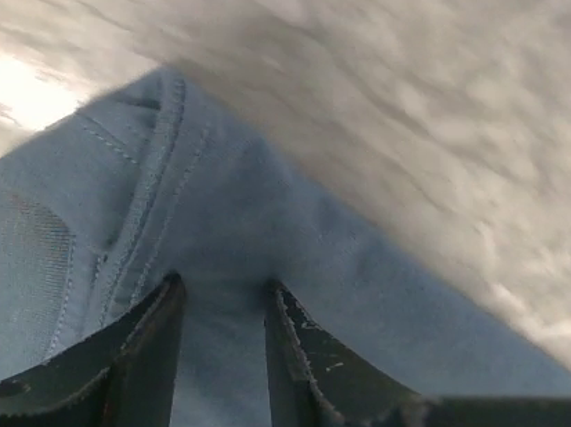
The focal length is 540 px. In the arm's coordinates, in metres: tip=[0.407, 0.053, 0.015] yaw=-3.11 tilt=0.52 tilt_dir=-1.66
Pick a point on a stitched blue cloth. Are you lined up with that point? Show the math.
Stitched blue cloth: pixel (148, 185)
Going straight down, the gripper lands at: (221, 284)
Gap right in the picture: about -0.018 m
Gap up in the picture: about 0.030 m
Picture right, in the arm's axes = (cos(yaw), sin(yaw)) = (cos(-3.11), sin(-3.11)) = (-1.000, -0.032)
Picture up, in the arm's axes = (-sin(yaw), cos(yaw)) = (0.032, -1.000)
Move = gap right * picture right + gap up * picture up = -0.018 * (-1.000, -0.032) + 0.030 * (0.032, -1.000) = (0.019, -0.029) m
New position = tip + move = (0.407, 0.053) + (0.019, -0.029) = (0.426, 0.024) m
Length of the move = sqrt(0.019^2 + (-0.029)^2) = 0.035 m
Lined up (within 0.02 m)? 0.035 >= 0.02, so no
